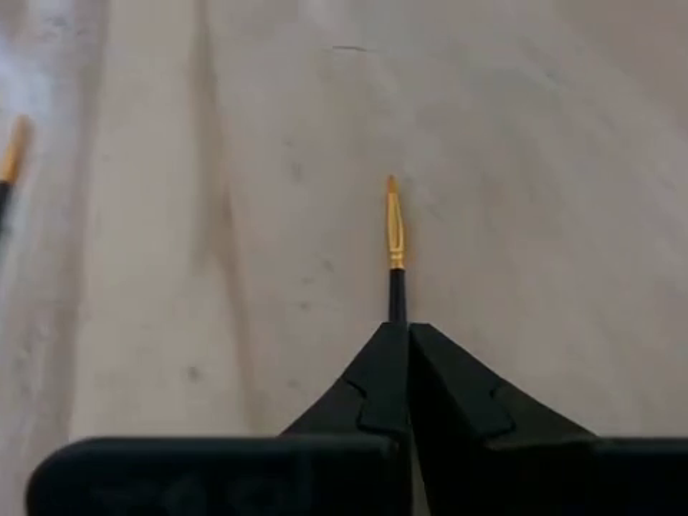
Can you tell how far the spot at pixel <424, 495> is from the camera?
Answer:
About 92 millimetres from the camera.
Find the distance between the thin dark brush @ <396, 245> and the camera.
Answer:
About 123 millimetres.
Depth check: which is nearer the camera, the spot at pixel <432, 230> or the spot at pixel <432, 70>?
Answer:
That's the spot at pixel <432, 230>.
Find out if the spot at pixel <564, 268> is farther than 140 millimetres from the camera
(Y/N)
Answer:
N
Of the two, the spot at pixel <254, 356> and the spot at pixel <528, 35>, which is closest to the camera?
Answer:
That's the spot at pixel <254, 356>.
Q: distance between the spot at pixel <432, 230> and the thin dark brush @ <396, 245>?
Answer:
Straight line: 11 millimetres.
